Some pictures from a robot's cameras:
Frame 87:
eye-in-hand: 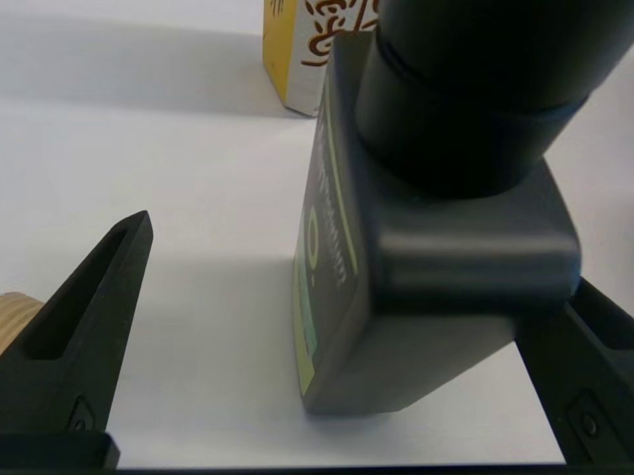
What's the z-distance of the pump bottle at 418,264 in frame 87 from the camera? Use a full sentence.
The estimated depth of the pump bottle at 418,264 in frame 87 from the camera is 68 millimeters.
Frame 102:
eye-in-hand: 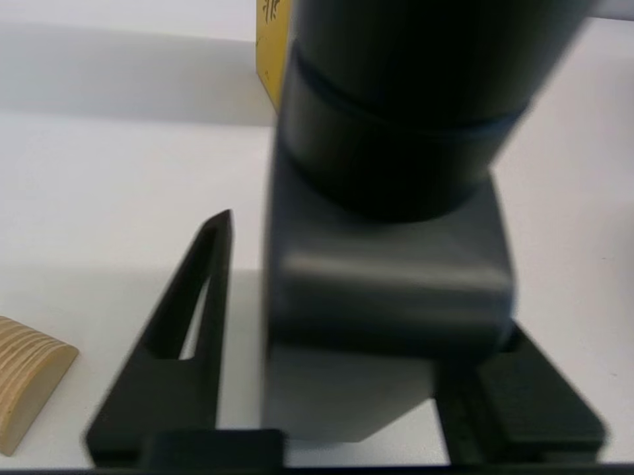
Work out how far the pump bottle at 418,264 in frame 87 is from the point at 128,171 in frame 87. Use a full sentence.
distance from the pump bottle at 418,264 in frame 87 to the point at 128,171 in frame 87 is roughly 176 millimeters
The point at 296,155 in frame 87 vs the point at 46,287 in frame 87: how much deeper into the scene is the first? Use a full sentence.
The depth gap between the point at 46,287 in frame 87 and the farther point at 296,155 in frame 87 is 61 millimeters.
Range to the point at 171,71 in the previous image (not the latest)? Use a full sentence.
The camera depth at the point at 171,71 in the previous image (not the latest) is 246 millimeters.
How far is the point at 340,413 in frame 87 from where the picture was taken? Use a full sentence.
The camera is separated from the point at 340,413 in frame 87 by 148 millimeters.
